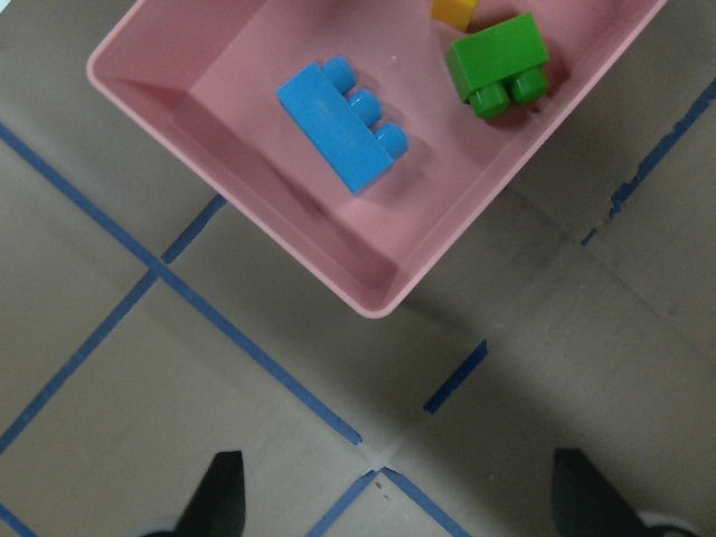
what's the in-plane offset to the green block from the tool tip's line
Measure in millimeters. 83 mm to the right; 181 mm up.
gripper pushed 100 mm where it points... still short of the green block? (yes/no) Yes.
